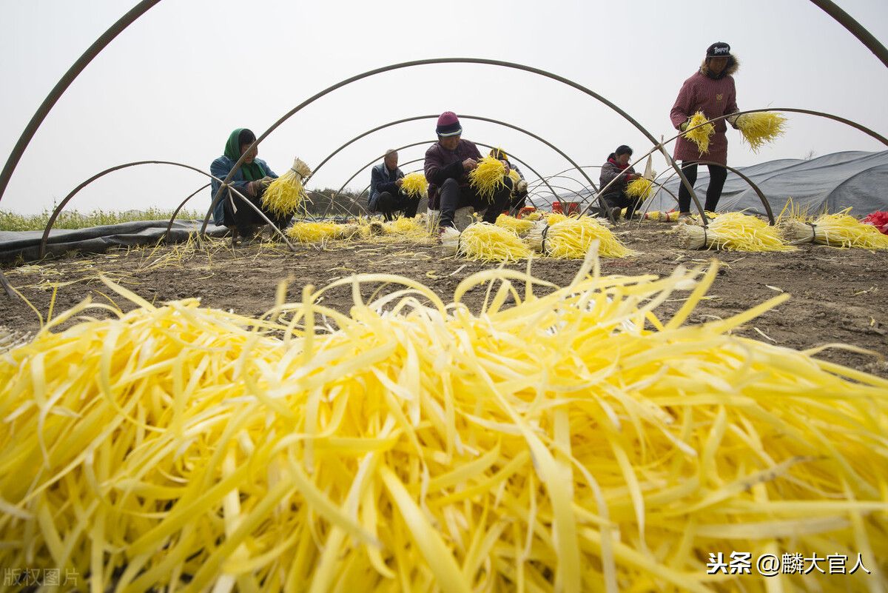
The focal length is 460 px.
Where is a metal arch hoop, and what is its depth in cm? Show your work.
Location: (456, 61)
Edge pixels: (240, 157), (641, 125)
Size in the image = √((641 − 240)² + (157 − 125)²) = 402 px
Actual size ≈ 292.6 cm
Distance = focal length × actual size ÷ size in the image = 460 × 292.6 ÷ 402 = 334.8 cm
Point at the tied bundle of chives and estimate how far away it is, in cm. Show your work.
Location: (732, 235)
Edge pixels: (675, 232), (795, 248)
Size in the image = √((795 − 675)² + (248 − 232)²) = 121 px
Actual size ≈ 77.5 cm
Distance = focal length × actual size ÷ size in the image = 460 × 77.5 ÷ 121 = 294.6 cm
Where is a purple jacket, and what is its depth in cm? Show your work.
Location: (710, 106)
Edge pixels: (695, 160), (704, 65)
Size in the image = √((704 − 695)² + (160 − 65)²) = 95 px
Actual size ≈ 75.0 cm
Distance = focal length × actual size ÷ size in the image = 460 × 75.0 ÷ 95 = 363.2 cm
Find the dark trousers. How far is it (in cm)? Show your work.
Location: (472, 200)
Edge pixels: (439, 201), (508, 200)
Size in the image = √((508 − 439)² + (201 − 200)²) = 69 px
Actual size ≈ 58.3 cm
Distance = focal length × actual size ÷ size in the image = 460 × 58.3 ÷ 69 = 388.7 cm
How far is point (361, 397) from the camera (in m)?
0.98
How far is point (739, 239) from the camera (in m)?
2.90
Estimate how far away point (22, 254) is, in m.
3.18
